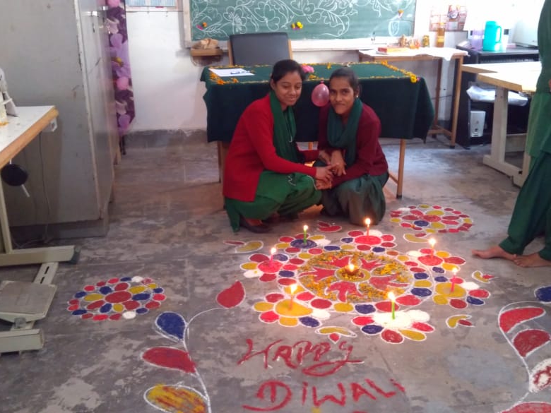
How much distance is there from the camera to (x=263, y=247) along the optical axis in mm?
3227

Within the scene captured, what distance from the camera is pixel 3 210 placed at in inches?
116

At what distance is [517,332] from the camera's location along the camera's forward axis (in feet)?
7.77

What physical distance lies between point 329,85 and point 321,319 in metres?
1.51

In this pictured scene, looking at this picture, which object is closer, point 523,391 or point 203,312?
point 523,391

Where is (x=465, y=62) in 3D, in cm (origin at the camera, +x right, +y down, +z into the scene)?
(168, -127, 522)

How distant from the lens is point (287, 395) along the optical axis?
2019 millimetres

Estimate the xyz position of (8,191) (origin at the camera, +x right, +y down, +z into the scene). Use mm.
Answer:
(-1399, -78, 3189)

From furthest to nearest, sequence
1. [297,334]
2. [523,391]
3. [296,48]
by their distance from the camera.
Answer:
1. [296,48]
2. [297,334]
3. [523,391]

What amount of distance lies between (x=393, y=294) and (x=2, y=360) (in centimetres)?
158

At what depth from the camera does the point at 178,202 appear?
12.9 ft

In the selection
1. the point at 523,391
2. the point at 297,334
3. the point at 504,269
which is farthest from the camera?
the point at 504,269

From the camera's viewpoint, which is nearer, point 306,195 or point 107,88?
point 306,195

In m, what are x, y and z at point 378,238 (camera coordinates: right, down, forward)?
(0.58, 0.18, 3.32)

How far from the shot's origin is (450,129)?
5550 millimetres

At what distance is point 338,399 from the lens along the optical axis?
2.00 metres

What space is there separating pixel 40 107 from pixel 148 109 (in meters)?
2.31

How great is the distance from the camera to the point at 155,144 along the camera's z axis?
5.32 m

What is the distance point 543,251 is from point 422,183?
1.44m

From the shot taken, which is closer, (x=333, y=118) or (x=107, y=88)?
(x=333, y=118)

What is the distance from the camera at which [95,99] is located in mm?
3410

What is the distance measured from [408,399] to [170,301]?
3.78ft

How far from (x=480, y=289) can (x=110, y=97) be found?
291 centimetres
